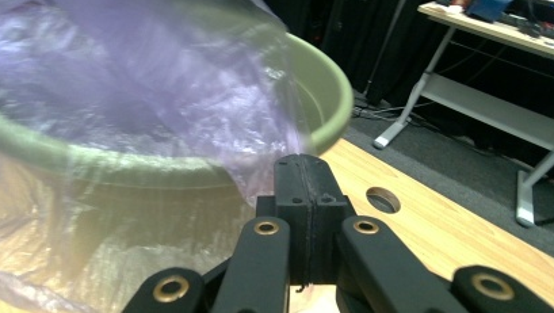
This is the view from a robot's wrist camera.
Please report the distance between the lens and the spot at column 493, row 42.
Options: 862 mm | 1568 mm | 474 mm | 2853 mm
1568 mm

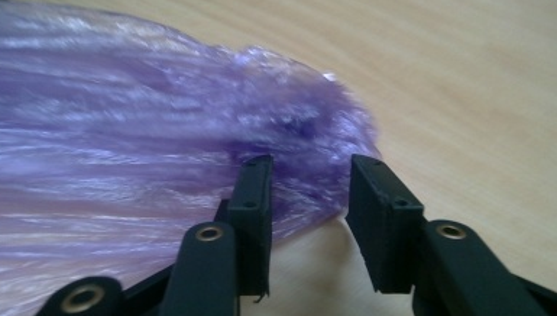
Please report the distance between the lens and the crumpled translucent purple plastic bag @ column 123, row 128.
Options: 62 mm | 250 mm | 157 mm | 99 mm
99 mm

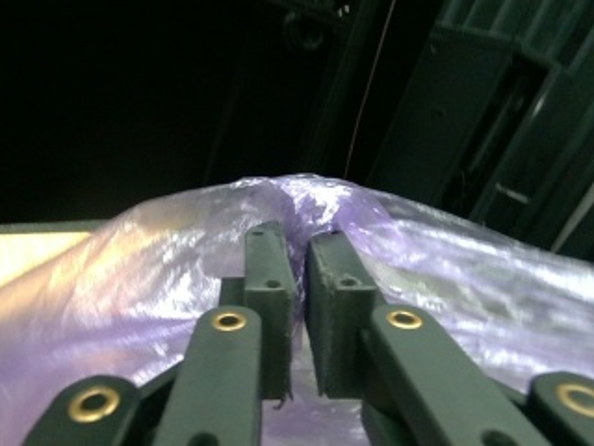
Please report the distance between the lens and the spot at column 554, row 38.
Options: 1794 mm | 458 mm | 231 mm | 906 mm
1794 mm

